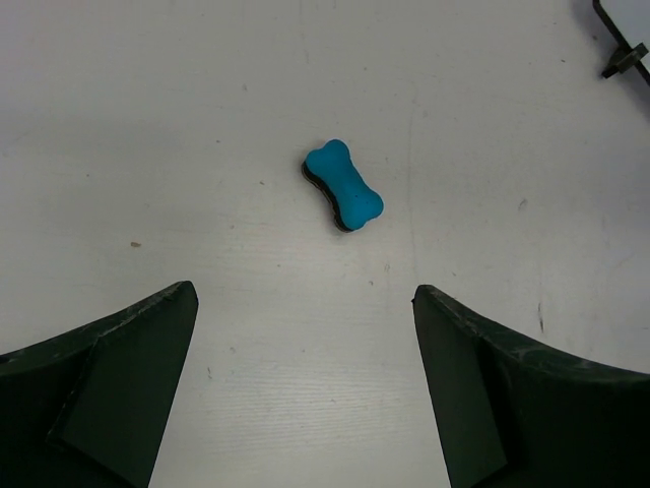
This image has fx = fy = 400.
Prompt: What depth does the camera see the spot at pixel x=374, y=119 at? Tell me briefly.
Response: It's 35.4 centimetres away.

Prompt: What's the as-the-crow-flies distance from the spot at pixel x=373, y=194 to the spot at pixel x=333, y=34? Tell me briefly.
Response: About 15.5 centimetres, straight-line.

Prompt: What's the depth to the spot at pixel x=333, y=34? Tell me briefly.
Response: The camera is 35.3 centimetres from the spot at pixel x=333, y=34.

